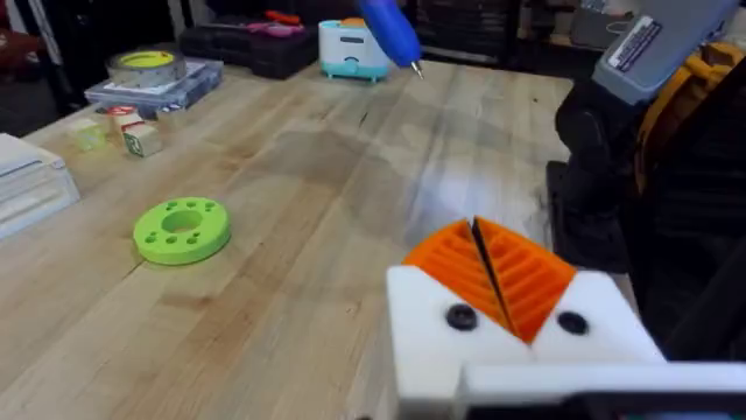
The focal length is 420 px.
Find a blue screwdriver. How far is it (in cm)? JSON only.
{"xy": [387, 22], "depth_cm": 48.7}
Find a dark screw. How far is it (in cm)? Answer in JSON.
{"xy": [467, 321], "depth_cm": 11.3}
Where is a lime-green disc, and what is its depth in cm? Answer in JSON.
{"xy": [182, 229], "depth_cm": 43.2}
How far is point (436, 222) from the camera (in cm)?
46.6
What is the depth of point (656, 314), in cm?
130.8
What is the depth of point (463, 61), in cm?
173.5
